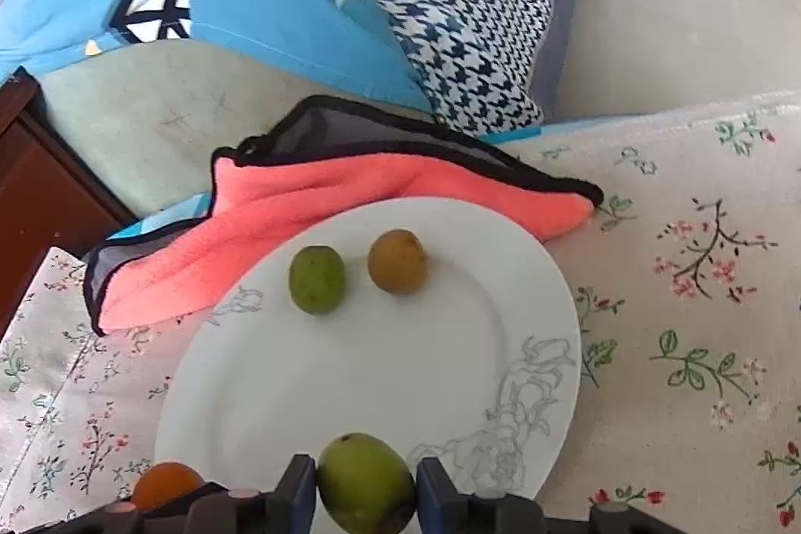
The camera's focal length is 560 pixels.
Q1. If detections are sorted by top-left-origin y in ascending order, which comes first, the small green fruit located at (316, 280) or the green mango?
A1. the small green fruit

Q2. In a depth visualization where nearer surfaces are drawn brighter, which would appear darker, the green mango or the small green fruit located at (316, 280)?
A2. the small green fruit

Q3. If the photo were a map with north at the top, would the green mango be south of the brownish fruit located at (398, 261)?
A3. yes

